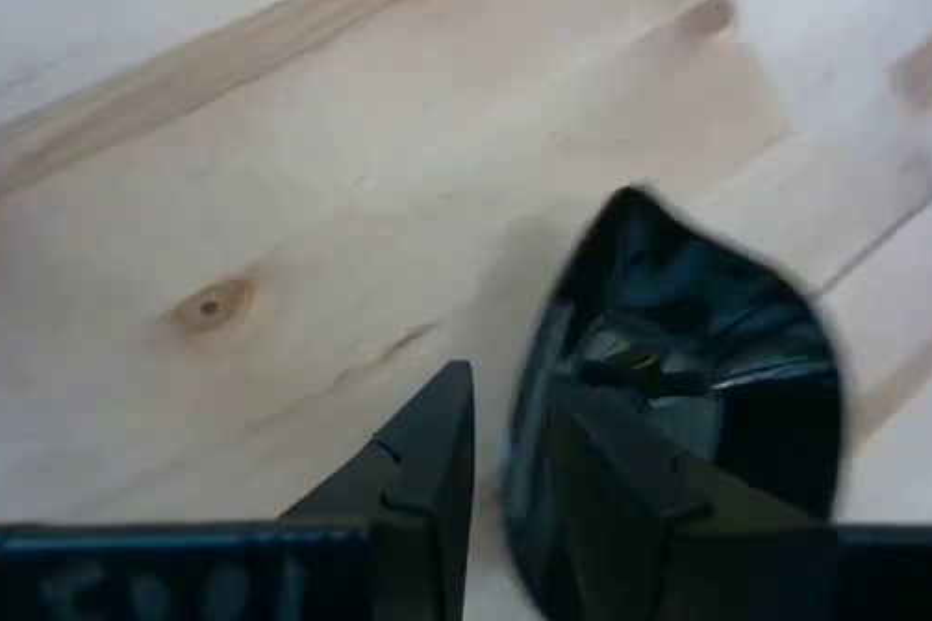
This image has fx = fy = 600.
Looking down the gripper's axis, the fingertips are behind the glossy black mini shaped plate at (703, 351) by 2 centimetres.
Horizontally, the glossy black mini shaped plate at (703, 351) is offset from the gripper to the right.
